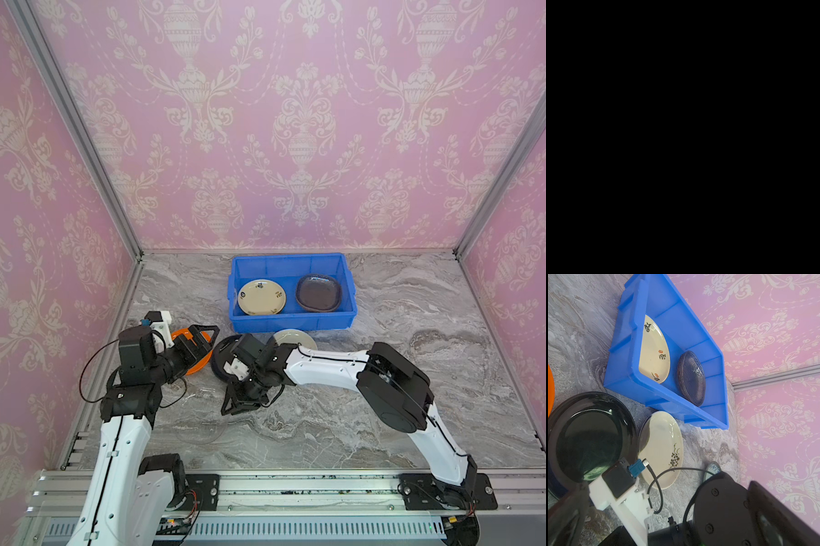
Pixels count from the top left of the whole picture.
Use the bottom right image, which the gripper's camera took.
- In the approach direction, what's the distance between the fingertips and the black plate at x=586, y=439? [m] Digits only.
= 0.128
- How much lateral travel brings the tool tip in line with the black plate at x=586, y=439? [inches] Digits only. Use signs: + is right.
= -4.7
